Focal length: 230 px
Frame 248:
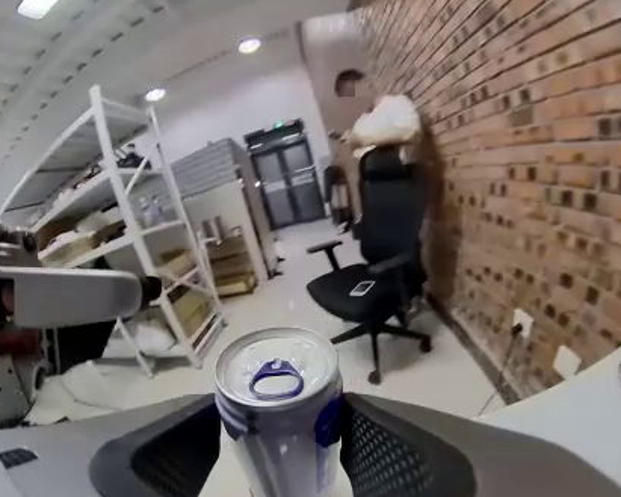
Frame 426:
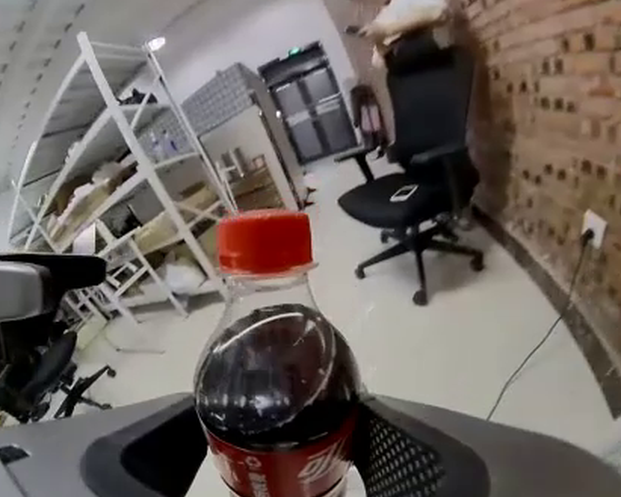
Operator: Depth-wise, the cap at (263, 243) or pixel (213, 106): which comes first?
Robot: The cap at (263, 243).
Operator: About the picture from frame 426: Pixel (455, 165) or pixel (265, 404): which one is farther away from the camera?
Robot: Pixel (455, 165).
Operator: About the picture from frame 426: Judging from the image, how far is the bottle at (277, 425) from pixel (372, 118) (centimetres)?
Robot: Roughly 499.3 cm.
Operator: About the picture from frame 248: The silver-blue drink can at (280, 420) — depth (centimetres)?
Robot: Roughly 6.4 cm.
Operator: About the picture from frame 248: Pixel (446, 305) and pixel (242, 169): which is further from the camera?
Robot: Pixel (242, 169).
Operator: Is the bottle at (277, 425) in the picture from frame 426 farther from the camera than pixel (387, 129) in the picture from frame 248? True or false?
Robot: False.
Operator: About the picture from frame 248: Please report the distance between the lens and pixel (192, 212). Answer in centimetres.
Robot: Roughly 257.8 cm.
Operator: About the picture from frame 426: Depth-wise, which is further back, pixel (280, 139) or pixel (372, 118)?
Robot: Pixel (372, 118).
